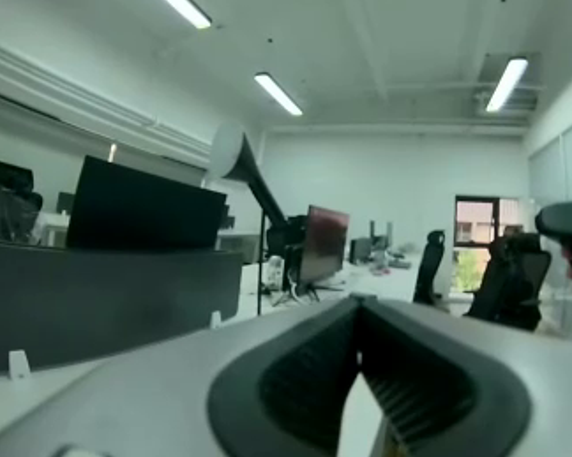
**Question:** Tell me which of the spot at pixel (x=394, y=41) and the spot at pixel (x=514, y=193) sits nearer to the lens.
**Answer:** The spot at pixel (x=394, y=41)

**Question:** How much farther than the spot at pixel (x=154, y=337) is the spot at pixel (x=357, y=129) from the camera, in m?
**Answer:** 3.66 meters

**Question:** Would you say the spot at pixel (x=507, y=166) is behind the spot at pixel (x=260, y=11), depth-wise, from the camera's view?
**Answer:** Yep

**Question:** So how far away from us is the spot at pixel (x=172, y=304) in this picture, in m?
**Answer:** 0.77 meters

